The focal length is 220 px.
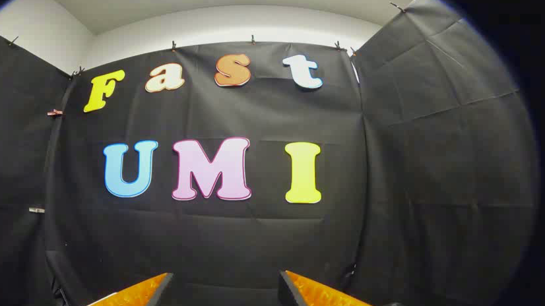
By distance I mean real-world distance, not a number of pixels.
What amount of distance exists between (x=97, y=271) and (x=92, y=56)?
6.474 ft

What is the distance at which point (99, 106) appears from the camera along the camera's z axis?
38.93 inches

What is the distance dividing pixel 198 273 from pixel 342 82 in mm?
1296

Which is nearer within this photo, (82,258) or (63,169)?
(82,258)

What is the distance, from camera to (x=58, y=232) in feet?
2.267

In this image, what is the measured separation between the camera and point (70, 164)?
838 millimetres

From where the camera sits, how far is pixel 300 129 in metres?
0.992

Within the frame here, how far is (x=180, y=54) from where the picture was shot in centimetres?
115.0

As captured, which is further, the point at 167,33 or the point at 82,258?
the point at 167,33

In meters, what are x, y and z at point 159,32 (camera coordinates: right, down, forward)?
(-0.805, -1.166, 1.303)

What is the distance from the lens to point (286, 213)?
858mm

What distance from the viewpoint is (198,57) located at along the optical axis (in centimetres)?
113.7

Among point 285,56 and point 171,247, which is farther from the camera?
point 285,56

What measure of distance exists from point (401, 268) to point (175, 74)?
1.561 metres

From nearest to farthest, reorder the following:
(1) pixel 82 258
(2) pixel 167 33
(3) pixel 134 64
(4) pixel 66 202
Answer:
(1) pixel 82 258, (4) pixel 66 202, (3) pixel 134 64, (2) pixel 167 33

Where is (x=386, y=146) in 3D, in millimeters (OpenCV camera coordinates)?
(520, -56, 884)

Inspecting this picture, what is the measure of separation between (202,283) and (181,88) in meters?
1.115

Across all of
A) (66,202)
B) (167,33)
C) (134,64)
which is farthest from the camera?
(167,33)

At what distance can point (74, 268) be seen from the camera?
64.4 centimetres

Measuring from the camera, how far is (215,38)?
1.251 m

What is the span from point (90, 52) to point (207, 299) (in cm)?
241.8

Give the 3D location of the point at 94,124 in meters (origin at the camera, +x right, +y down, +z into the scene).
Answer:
(-1.000, -0.241, 0.937)

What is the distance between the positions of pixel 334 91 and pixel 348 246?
863mm
